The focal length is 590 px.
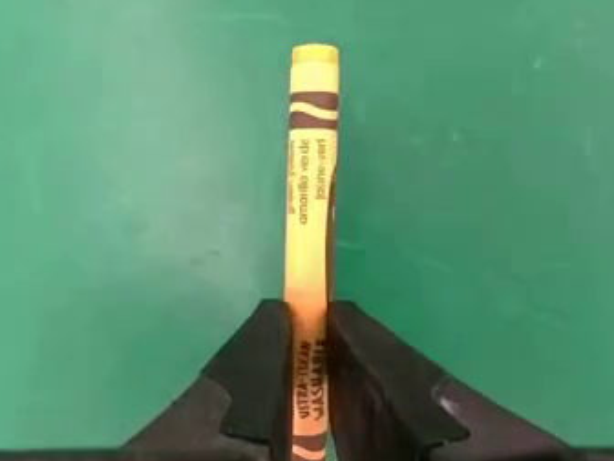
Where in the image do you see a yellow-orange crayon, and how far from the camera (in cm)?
(307, 183), 10.2 cm

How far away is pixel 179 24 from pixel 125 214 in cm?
4.7

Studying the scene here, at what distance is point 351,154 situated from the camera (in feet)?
0.447

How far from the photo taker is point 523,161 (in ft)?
0.445

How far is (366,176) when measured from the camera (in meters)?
0.136

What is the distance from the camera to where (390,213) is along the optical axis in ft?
0.445

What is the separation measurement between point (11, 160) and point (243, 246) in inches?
2.40

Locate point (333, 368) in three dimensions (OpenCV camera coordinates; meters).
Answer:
(0.004, 0.022, 0.093)

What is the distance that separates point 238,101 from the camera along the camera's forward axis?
0.451ft

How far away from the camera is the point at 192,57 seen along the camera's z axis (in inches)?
5.45

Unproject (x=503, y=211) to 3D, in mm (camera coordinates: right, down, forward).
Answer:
(43, -4, 135)

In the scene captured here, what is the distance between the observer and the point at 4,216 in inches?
5.40

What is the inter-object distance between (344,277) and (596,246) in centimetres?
5.5

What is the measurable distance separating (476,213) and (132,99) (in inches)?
3.30

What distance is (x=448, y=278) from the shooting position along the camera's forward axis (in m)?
0.135
